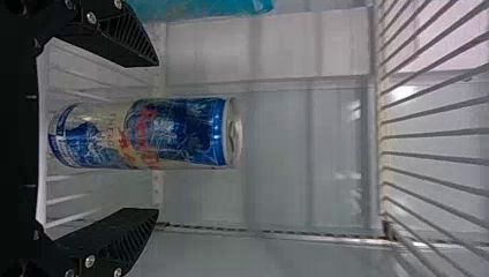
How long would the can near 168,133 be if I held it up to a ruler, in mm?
137 millimeters
